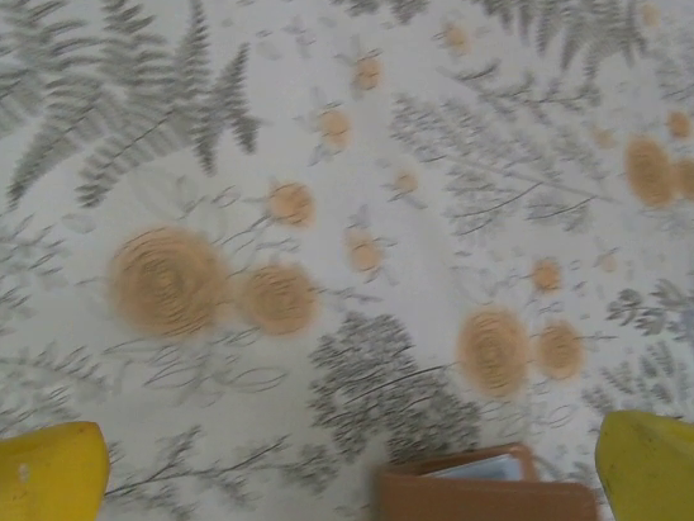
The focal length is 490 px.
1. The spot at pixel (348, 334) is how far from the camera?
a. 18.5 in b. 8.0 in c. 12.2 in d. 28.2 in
b. 8.0 in
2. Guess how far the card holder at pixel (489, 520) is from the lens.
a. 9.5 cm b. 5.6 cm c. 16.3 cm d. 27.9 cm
c. 16.3 cm
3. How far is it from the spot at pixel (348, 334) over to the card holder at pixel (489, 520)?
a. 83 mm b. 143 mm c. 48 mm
a. 83 mm
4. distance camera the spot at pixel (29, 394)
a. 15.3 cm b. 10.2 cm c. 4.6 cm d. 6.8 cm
a. 15.3 cm
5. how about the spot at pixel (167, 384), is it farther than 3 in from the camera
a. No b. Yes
b. Yes
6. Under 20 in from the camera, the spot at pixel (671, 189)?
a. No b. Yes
b. Yes
